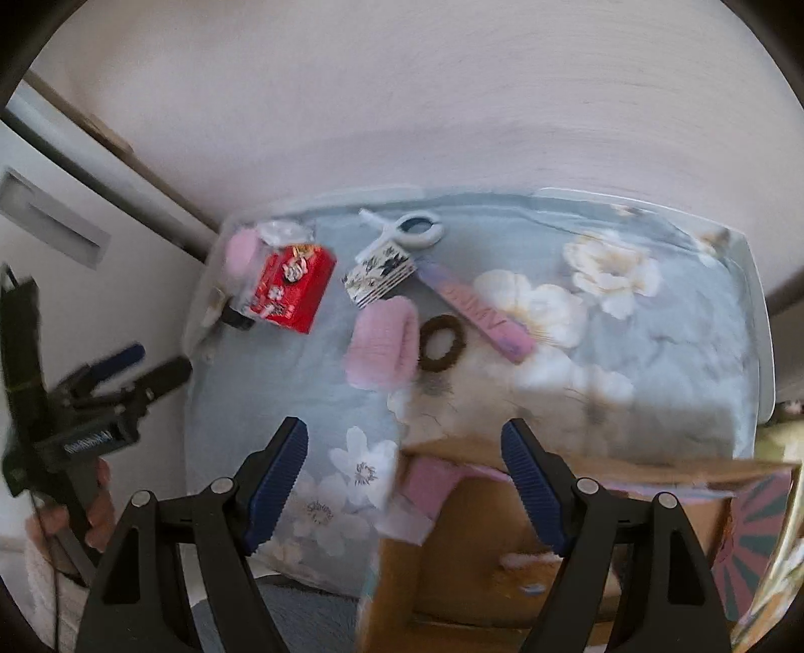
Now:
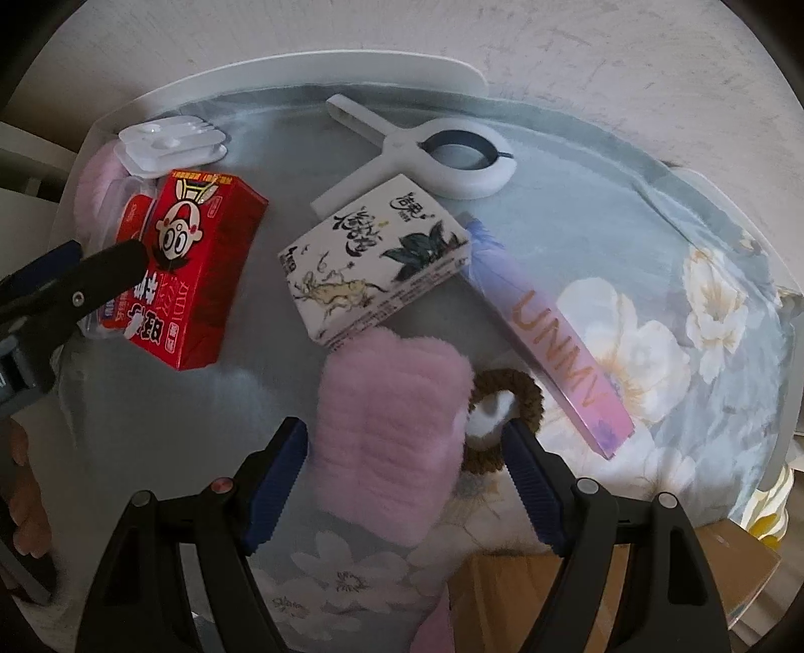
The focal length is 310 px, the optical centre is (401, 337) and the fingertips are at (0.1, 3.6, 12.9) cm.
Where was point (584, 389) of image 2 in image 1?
[487, 319]
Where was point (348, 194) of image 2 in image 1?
[369, 252]
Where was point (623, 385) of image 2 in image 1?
[528, 323]
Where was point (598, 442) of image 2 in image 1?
[507, 351]
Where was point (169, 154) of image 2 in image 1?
[286, 237]
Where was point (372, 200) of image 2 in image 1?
[377, 252]
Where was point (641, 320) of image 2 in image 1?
[535, 285]
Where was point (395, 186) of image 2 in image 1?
[387, 245]
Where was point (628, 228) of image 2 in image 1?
[519, 238]
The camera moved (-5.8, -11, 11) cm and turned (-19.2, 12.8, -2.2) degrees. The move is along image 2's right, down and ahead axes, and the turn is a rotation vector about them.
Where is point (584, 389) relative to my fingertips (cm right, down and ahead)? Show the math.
In image 1: (487, 319)
Lens distortion: significant, but it mostly cancels in the depth
With the camera's turn undone = (487, 319) rotated by (19.2, -12.8, 2.2) degrees = (421, 213)
Shift in y = 213 − 389 = -176 px
Pixels from centre = 213 − 337 = -124 px
Depth = (focal length × move down − pixels from centre × move ahead) ÷ shift = (310 × (-11) − (-124) × 11) ÷ (-176) = (-3410 − (-1364)) ÷ (-176) = -2046 ÷ (-176) = 11.6 cm
Right of the camera ≈ 7.9 cm
Down from the camera ≈ 2.3 cm
Offset = (right, down, depth) − fingertips = (7.9, 2.3, 11.6) − (0.1, 3.6, 12.9) = (7.8, -1.3, -1.3) cm
Would the fingertips close on that exact spot? no
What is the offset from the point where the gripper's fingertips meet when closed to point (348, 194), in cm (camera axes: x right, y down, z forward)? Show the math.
In image 1: (369, 252)
Lens distortion: small
With the camera's turn undone = (369, 252) rotated by (19.2, -12.8, 2.2) degrees = (289, 111)
Shift in y = 111 − 194 = -83 px
Pixels from centre = 111 − 337 = -226 px
Depth = (focal length × move down − pixels from centre × move ahead) ÷ shift = (310 × (-11) − (-226) × 11) ÷ (-83) = (-3410 − (-2486)) ÷ (-83) = -924 ÷ (-83) = 11.1 cm
Right of the camera ≈ -2.1 cm
Down from the camera ≈ -5.6 cm
Offset = (right, down, depth) − fingertips = (-2.1, -5.6, 11.1) − (0.1, 3.6, 12.9) = (-2.2, -9.2, -1.8) cm
Would the fingertips close on that exact spot? no
